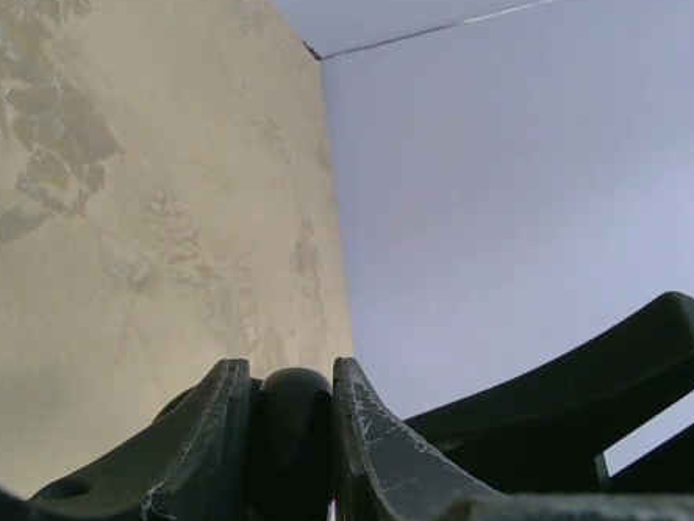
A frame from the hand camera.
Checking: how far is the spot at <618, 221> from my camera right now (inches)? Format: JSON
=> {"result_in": 30.3}
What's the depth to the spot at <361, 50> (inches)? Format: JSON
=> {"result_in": 35.1}
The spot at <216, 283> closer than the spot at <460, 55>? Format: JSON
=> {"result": true}
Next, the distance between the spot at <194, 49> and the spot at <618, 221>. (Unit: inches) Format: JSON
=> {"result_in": 21.8}
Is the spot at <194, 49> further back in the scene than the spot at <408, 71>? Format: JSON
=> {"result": false}
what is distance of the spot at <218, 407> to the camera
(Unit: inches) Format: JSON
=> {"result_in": 4.2}
